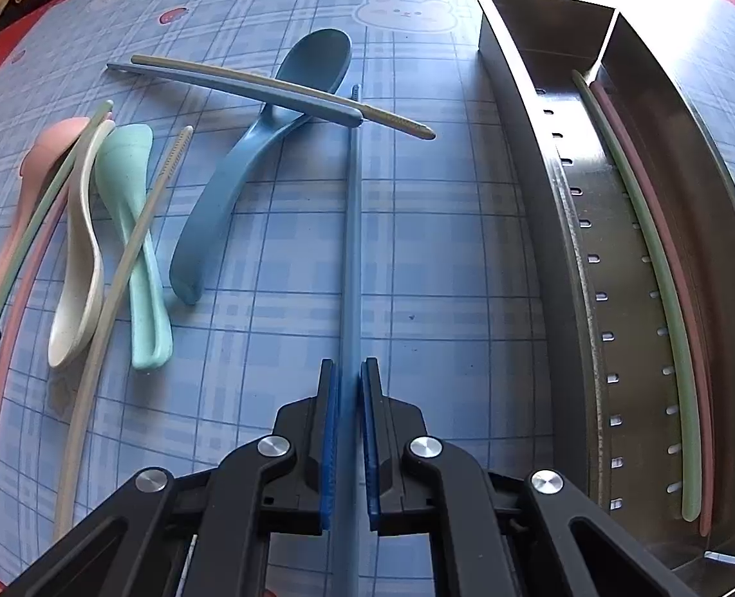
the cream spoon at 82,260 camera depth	14.3cm.
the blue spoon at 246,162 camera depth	14.4cm.
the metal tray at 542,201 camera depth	12.4cm.
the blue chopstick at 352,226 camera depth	15.2cm.
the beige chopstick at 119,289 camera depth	13.9cm.
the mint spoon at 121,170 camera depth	15.4cm.
